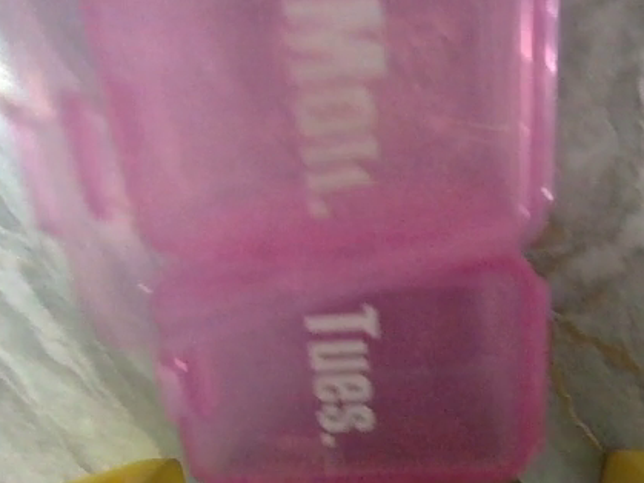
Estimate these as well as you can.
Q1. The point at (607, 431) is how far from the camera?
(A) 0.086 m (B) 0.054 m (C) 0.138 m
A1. A

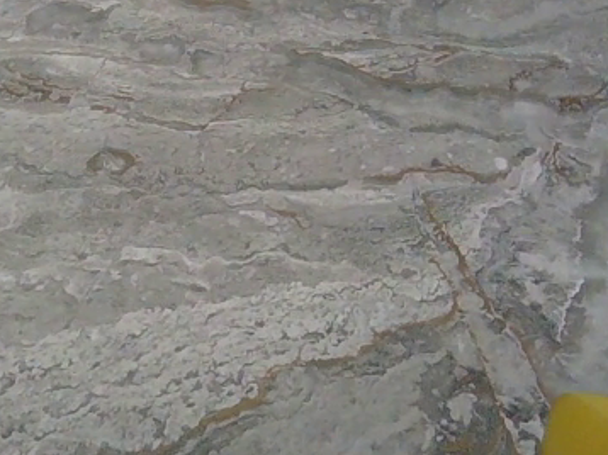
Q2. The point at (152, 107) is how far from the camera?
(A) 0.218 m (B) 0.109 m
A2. A

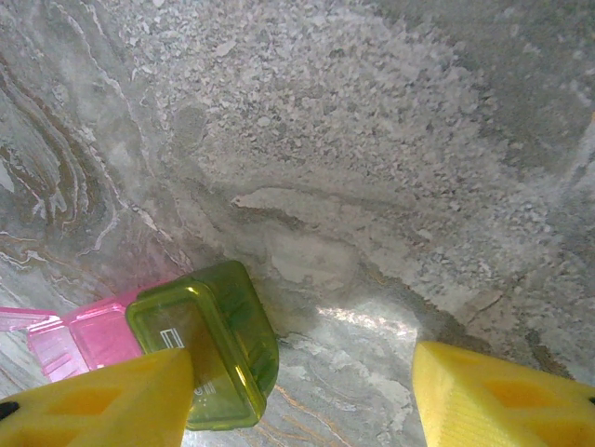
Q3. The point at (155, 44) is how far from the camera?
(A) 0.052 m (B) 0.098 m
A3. B

